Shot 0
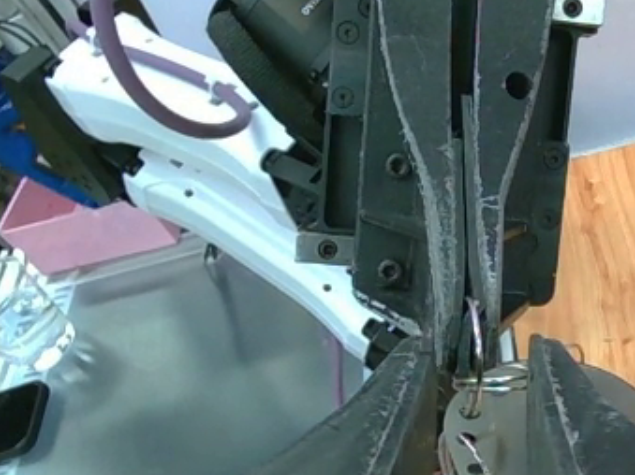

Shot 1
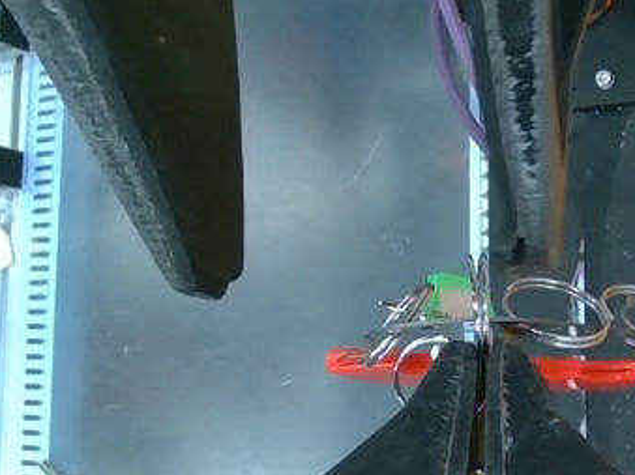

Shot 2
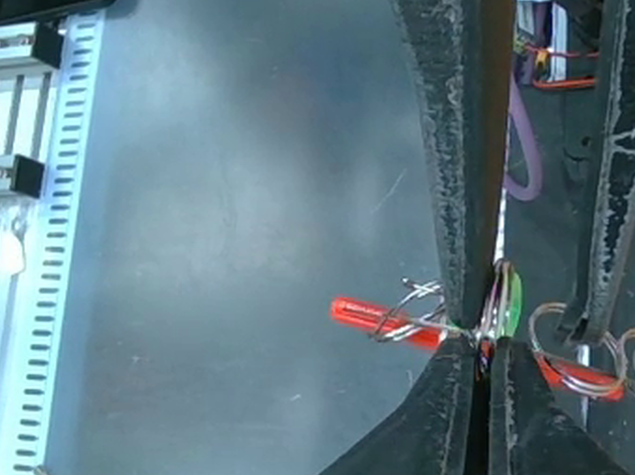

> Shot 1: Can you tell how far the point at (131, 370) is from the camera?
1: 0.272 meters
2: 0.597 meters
2
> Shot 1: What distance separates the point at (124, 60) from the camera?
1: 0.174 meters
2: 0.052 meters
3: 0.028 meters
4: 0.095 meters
4
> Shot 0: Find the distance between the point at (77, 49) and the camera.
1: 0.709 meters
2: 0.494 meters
2
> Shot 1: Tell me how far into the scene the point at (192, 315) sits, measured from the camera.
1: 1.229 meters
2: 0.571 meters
2
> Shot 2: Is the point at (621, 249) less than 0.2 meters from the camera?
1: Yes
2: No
1
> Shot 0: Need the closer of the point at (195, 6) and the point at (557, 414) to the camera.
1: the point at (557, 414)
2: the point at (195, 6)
1
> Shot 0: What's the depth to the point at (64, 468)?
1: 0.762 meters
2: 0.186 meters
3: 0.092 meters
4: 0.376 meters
1
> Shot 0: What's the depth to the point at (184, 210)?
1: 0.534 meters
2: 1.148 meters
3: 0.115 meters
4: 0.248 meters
1
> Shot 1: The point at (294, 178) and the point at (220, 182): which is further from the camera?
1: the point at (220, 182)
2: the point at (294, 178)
2
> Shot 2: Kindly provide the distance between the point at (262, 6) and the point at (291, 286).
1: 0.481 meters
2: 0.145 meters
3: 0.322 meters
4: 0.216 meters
4
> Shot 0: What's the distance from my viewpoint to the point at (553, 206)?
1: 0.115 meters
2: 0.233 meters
2
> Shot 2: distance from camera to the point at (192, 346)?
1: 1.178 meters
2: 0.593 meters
2
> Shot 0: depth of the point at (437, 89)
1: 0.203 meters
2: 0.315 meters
1
